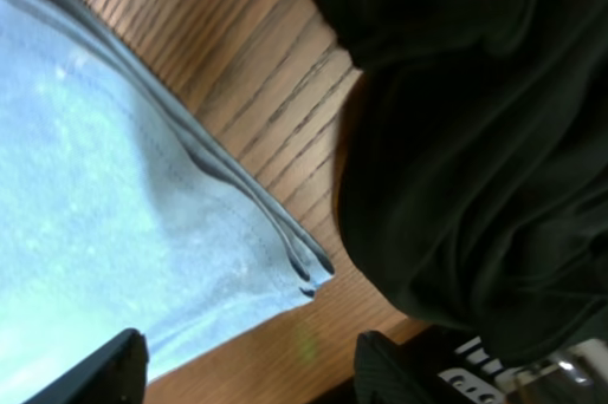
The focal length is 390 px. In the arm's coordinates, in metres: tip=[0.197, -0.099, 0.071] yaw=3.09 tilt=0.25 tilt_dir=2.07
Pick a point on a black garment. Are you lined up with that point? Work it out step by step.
Black garment: pixel (485, 199)
Spot straight below the gripper: (224, 177)
Offset right in the picture: about 0.102 m
Offset up in the picture: about -0.003 m
Picture right, in the arm's axes = (cos(yaw), sin(yaw)) = (cos(3.09), sin(3.09)) = (-0.999, 0.052)
Picture up, in the arm's axes = (-sin(yaw), cos(yaw)) = (-0.052, -0.999)
Move = offset right * picture right + offset up * picture up = 0.102 * (-0.999, 0.052) + (-0.003) * (-0.052, -0.999) = (-0.102, 0.008) m
Goal = tip + move = (0.197, -0.099) + (-0.102, 0.008) = (0.095, -0.091) m
Distance to move = sqrt((-0.102)^2 + 0.008^2) = 0.102 m
Lined up (within 0.02 m)? 0.102 >= 0.02, so no
